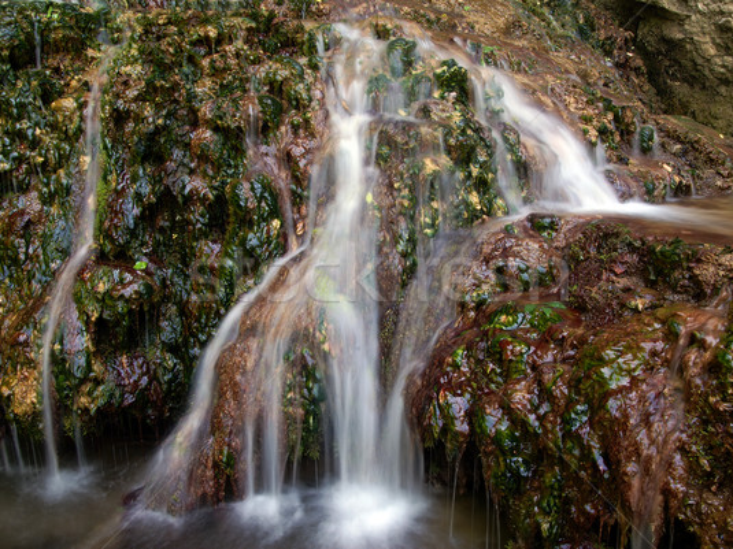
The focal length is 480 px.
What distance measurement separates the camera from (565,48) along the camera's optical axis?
32.0 feet

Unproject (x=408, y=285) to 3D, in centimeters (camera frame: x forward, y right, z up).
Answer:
(496, 44, -11)

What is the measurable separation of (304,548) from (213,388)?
69.6 inches

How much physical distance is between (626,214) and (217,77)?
17.7ft

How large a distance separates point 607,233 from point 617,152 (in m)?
3.38

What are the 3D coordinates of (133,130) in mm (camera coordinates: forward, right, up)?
(5849, -2810, 1738)

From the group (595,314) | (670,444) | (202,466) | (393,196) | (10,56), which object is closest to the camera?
(670,444)

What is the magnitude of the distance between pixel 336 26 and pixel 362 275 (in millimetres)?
4737

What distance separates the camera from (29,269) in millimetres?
5689

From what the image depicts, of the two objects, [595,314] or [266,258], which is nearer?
[595,314]

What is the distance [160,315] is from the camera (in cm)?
545

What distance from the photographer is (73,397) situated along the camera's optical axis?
5.08 metres

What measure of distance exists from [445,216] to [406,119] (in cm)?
148

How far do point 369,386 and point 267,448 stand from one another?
3.63 ft

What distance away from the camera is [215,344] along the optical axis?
5.21 meters

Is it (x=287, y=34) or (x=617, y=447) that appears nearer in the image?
(x=617, y=447)

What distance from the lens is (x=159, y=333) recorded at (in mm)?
5407

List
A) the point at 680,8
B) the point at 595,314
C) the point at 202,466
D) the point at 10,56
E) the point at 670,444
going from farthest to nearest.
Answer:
1. the point at 680,8
2. the point at 10,56
3. the point at 202,466
4. the point at 595,314
5. the point at 670,444

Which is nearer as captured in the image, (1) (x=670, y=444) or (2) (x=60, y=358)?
(1) (x=670, y=444)

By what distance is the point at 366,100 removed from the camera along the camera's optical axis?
6392 millimetres

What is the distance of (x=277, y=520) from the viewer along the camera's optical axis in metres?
4.31

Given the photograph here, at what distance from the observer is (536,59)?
8.61 metres

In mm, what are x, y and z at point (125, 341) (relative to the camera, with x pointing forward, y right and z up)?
(5274, -2622, -731)
